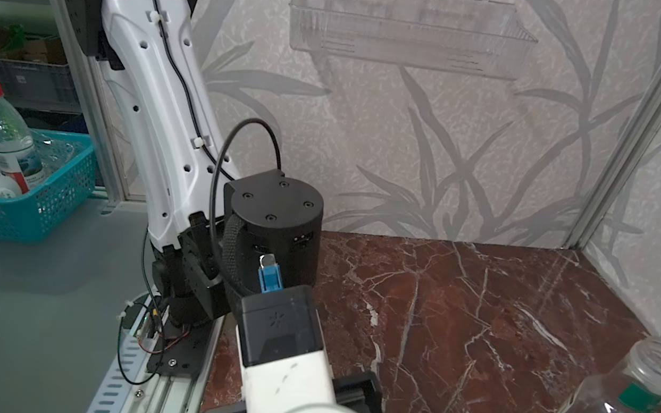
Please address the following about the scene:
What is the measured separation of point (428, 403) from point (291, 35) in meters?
0.52

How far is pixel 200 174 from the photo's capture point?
0.31 m

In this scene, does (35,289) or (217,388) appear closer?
(217,388)

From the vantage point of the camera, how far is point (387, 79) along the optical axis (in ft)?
2.25

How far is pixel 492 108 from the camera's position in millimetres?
709

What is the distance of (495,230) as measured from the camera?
83.5 cm

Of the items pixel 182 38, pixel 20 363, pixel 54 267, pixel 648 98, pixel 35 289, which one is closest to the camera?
pixel 182 38

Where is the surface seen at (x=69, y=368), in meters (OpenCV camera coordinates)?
(-0.347, 0.202, 0.443)

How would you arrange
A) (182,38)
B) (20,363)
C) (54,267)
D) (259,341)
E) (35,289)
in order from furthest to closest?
(54,267), (35,289), (20,363), (182,38), (259,341)

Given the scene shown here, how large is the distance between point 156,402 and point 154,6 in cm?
40.5

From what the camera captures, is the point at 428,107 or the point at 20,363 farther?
the point at 428,107

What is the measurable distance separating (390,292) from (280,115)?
37.8cm

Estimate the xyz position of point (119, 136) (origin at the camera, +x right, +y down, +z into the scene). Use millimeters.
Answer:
(-415, -125, 710)

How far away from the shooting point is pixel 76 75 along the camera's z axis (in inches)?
25.54

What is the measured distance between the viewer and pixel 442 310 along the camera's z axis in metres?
0.60

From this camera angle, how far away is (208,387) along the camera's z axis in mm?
442

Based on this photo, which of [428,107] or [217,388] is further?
[428,107]

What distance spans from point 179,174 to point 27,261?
49.9 centimetres

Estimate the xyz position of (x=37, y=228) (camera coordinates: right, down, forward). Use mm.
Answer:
(-524, 39, 621)

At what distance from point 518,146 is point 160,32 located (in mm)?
666

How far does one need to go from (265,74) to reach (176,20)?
1.174 feet

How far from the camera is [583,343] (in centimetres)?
56.9

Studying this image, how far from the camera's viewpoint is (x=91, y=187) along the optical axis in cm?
77.0
